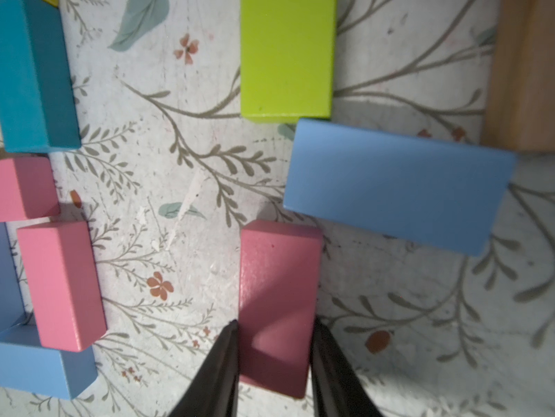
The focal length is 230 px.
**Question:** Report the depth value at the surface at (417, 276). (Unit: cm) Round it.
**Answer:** 9 cm

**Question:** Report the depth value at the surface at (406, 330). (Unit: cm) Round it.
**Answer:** 9 cm

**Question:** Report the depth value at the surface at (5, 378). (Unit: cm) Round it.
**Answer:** 14 cm

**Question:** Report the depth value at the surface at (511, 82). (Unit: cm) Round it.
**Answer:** 6 cm

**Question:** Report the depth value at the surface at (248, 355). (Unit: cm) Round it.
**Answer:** 9 cm

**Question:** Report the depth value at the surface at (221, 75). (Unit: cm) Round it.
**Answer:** 9 cm

